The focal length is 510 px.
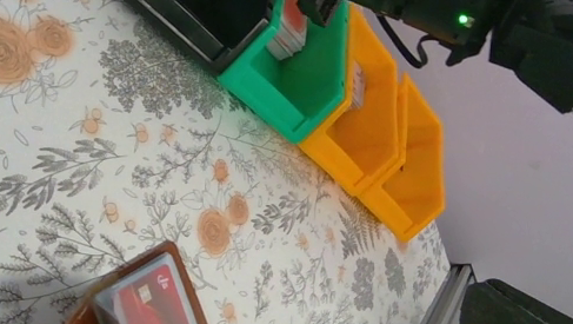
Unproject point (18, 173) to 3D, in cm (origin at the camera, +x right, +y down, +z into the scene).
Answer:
(-16.5, 0.8, 29.5)

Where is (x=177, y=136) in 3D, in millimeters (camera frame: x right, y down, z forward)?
(-92, -22, 418)

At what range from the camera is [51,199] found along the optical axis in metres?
0.311

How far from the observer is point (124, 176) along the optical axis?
0.364 metres

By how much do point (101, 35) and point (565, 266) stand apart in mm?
814

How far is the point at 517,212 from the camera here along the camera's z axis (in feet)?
2.919

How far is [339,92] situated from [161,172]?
0.210m

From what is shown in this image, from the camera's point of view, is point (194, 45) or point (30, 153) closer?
point (30, 153)

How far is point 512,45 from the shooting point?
352 millimetres

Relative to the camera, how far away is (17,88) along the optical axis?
11.95 inches

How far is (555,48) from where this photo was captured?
34.4 cm

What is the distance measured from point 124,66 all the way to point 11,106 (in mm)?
105

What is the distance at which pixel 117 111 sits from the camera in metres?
0.369

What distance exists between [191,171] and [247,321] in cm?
13.8

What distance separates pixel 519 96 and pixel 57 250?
743 millimetres

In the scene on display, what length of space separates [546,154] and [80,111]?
737 mm

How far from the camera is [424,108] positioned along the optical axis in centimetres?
71.7

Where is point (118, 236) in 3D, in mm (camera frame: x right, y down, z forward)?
(-119, 52, 350)

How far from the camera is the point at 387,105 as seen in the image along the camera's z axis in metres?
0.635

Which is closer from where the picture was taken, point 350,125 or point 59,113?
point 59,113

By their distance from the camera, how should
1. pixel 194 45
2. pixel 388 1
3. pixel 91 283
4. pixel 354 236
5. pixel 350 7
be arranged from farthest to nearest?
pixel 354 236
pixel 350 7
pixel 194 45
pixel 388 1
pixel 91 283

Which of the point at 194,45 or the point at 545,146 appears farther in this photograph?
the point at 545,146

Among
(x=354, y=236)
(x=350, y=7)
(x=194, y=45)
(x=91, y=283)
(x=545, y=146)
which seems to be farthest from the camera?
(x=545, y=146)
